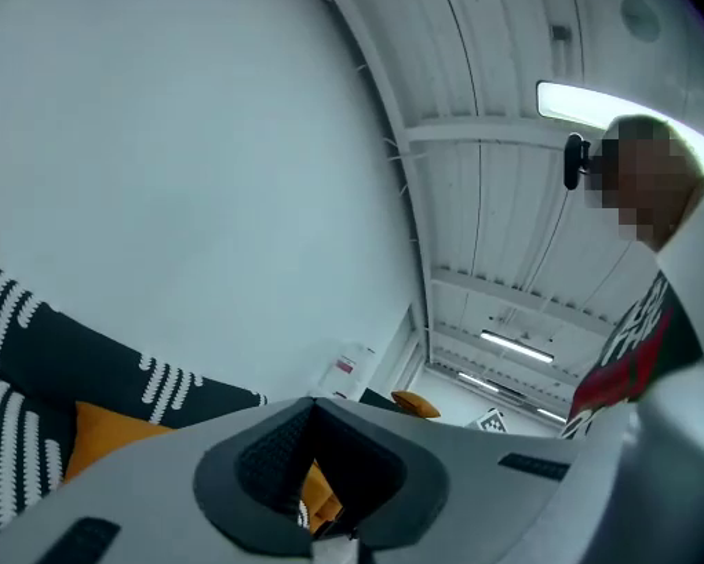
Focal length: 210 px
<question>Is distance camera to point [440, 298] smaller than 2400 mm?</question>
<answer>No.</answer>
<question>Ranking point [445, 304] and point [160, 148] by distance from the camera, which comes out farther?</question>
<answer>point [445, 304]</answer>
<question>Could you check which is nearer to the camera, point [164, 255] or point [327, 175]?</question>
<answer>point [164, 255]</answer>
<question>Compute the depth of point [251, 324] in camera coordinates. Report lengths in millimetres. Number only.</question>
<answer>914</answer>
